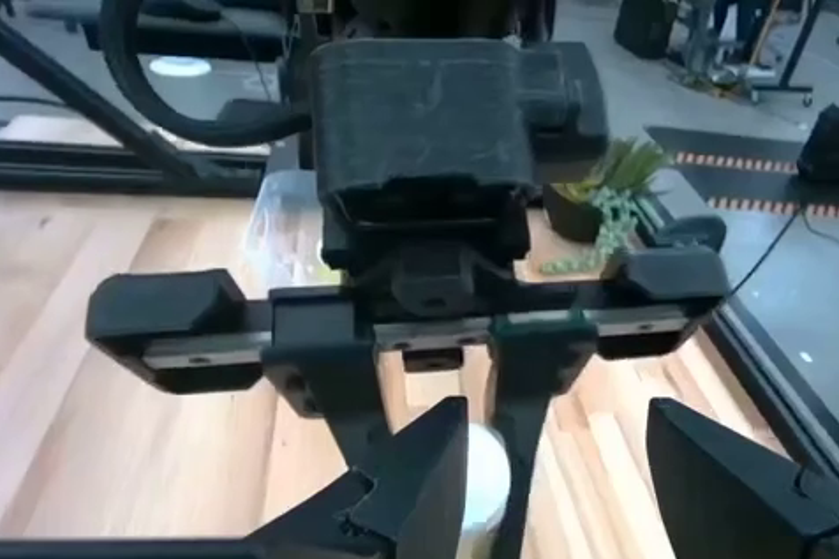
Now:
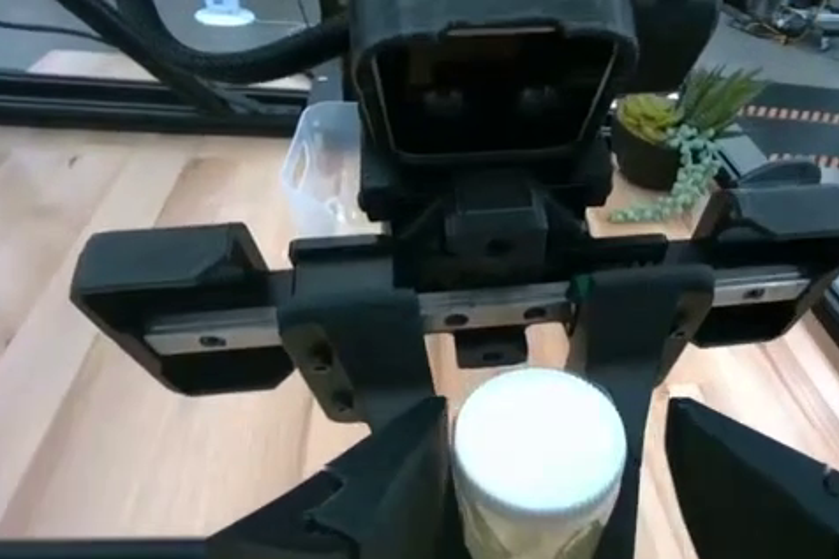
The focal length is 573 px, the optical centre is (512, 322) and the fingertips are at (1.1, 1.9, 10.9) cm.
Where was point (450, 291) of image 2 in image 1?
[399, 323]
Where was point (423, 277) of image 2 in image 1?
[377, 313]
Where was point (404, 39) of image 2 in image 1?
[357, 187]
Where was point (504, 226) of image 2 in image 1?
[438, 290]
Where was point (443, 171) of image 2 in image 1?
[391, 238]
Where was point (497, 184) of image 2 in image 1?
[435, 254]
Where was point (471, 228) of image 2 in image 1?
[411, 292]
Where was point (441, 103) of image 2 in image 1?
[387, 201]
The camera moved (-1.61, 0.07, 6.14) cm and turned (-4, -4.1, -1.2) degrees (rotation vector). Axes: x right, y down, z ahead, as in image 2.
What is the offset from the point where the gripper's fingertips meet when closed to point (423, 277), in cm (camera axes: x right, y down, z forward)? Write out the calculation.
In image 1: (377, 313)
Lens distortion: small
Without the rotation = (377, 313) rotated by (4, 4.1, 1.2) degrees = (420, 271)
Parallax in y = 271 - 277 = -6 px, too small to triangulate
Depth by eye ≈ 14.6 cm
Right of the camera = (x - centre x) · depth / focal length = (423 - 512) · 14.6 / 573 = -2.3 cm
Down from the camera = (y - centre y) · depth / focal length = (277 - 322) · 14.6 / 573 = -1.1 cm
From the fingertips = (right, down, depth) - fingertips = (-2.3, -1.1, 14.6) - (1.1, 1.9, 10.9) = (-3.4, -3.0, 3.7) cm
Between the fingers? no
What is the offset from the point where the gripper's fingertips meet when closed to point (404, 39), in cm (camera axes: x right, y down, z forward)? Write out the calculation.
In image 1: (357, 187)
Lens distortion: small
Without the rotation = (357, 187) rotated by (4, 4.1, 1.2) degrees = (401, 144)
Parallax in y = 144 - 39 = 105 px
Pixels from centre = 144 - 322 = -178 px
Depth = (focal length · move down - pixels from centre · move ahead) / parallax = (573 · 0.07 - (-178) · 6.14) / 105 = (40.11 - (-1092.92)) / 105 = 1133.03 / 105 = 10.8 cm
Right of the camera = (x - centre x) · depth / focal length = (404 - 512) · 10.8 / 573 = -2.0 cm
Down from the camera = (y - centre y) · depth / focal length = (39 - 322) · 10.8 / 573 = -5.3 cm
From the fingertips = (right, down, depth) - fingertips = (-2.0, -5.3, 10.8) - (1.1, 1.9, 10.9) = (-3.1, -7.2, -0.1) cm
Between the fingers? no
